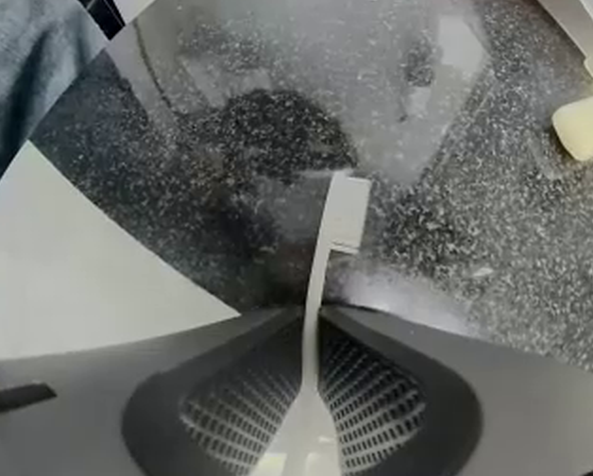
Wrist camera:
Prompt: What's the camera's distance to the surface at column 529, row 125? In cm, please.
Response: 12.0 centimeters

Prompt: What's the camera's distance to the surface at column 372, row 55? In cm, please.
Response: 14.1 centimeters

Prompt: What's the camera's distance to the surface at column 161, row 0? In cm, please.
Response: 17.8 centimeters

Prompt: What's the camera's distance to the surface at column 272, row 195? In cm, please.
Response: 13.2 centimeters

Prompt: What's the camera's distance to the surface at column 87, row 240? In cm, please.
Response: 14.1 centimeters

